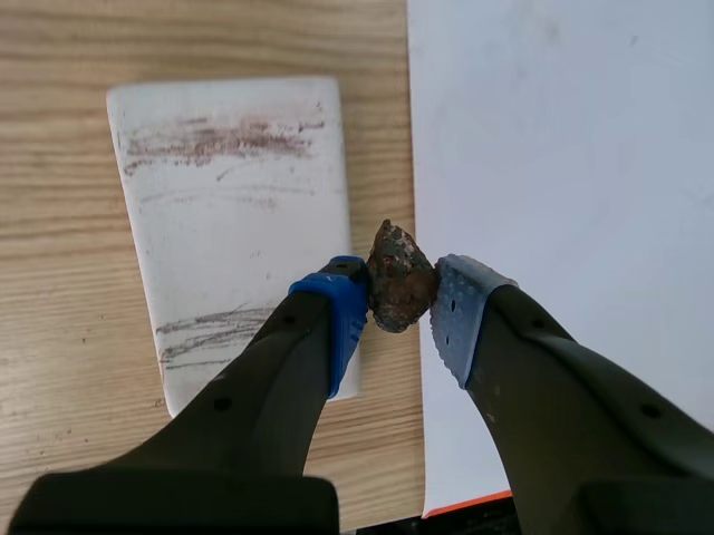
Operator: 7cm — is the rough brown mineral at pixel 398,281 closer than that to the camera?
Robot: no
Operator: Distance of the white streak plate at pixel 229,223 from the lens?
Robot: 11.9cm
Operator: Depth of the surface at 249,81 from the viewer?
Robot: 11.2cm
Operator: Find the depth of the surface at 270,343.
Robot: 9.6cm
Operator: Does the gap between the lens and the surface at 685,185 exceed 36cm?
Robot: no
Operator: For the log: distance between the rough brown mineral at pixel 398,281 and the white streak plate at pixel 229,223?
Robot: 5.0cm
